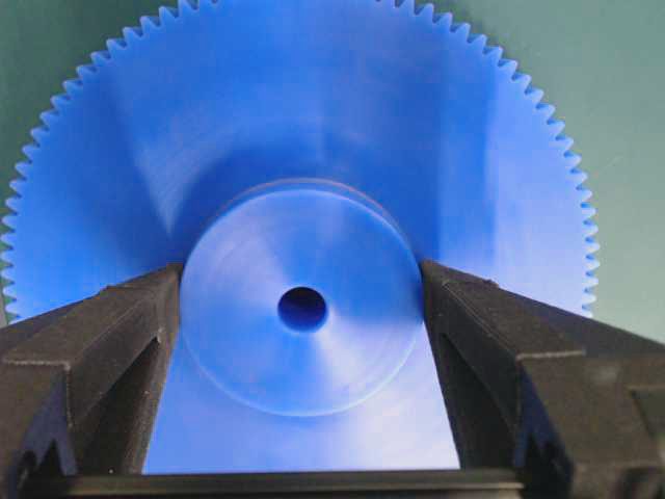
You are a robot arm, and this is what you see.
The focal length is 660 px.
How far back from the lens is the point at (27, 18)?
164 millimeters
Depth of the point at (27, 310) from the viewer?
177 millimeters
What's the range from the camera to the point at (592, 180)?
182 millimeters
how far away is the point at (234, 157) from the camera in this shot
167 millimeters
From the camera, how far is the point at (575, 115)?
176 millimeters
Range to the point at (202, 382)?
183 millimeters
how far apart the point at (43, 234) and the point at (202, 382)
58 millimeters
